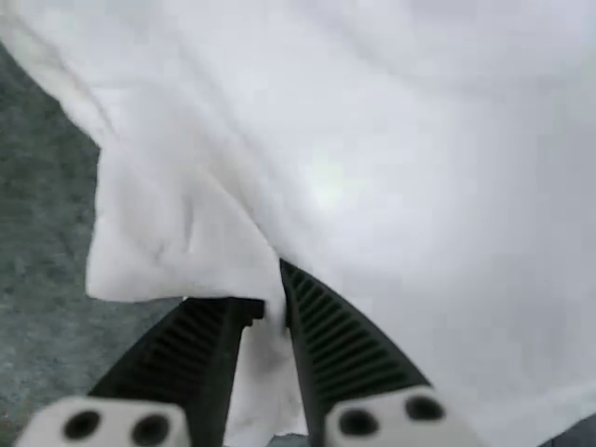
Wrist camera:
Give me the depth of the point at <45, 211>. Use centimetres. Answer in JSON. Answer: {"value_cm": 14.6}
Okay, the point at <110, 135> versus the point at <29, 341>: which one's closer to the camera? Answer in JSON. Answer: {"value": "point at <110, 135>"}
how far is the point at <184, 387> from the point at <45, 211> in real life
Use centimetres. Answer in JSON. Answer: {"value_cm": 9.6}
Is distance camera to the point at <184, 387> smaller than 20cm? Answer in JSON. Answer: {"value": true}
depth from camera for the point at <401, 368>
Use centimetres. Answer in JSON. Answer: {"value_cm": 8.8}
